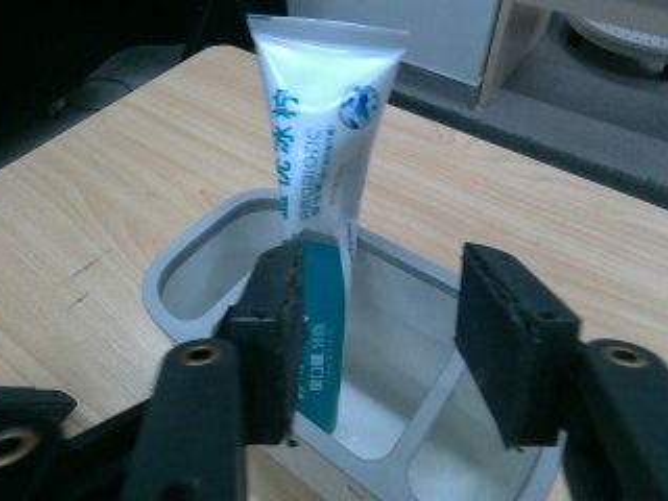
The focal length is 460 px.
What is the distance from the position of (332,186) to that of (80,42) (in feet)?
5.104

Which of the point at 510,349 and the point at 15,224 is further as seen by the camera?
the point at 15,224

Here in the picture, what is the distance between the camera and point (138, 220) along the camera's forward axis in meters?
0.343

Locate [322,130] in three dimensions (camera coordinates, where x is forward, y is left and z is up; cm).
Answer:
(13.4, 0.3, 3.5)

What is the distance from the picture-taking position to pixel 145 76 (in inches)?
62.42

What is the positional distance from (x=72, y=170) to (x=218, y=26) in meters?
1.151

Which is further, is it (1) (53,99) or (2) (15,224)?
(1) (53,99)

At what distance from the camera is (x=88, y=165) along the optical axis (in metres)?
0.384

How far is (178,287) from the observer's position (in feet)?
0.612

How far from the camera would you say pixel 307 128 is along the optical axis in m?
0.134

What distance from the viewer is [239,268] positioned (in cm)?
21.3

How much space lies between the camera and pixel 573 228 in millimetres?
326

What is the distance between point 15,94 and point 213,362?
158.3 centimetres

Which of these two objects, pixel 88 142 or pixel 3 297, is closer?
pixel 3 297

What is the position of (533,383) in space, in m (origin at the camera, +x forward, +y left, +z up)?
(0.070, -0.031, -0.021)

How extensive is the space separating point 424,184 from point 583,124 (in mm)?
1236

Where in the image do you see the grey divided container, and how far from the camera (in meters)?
[205, 245], 0.192 meters

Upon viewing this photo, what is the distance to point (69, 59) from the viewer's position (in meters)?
1.367
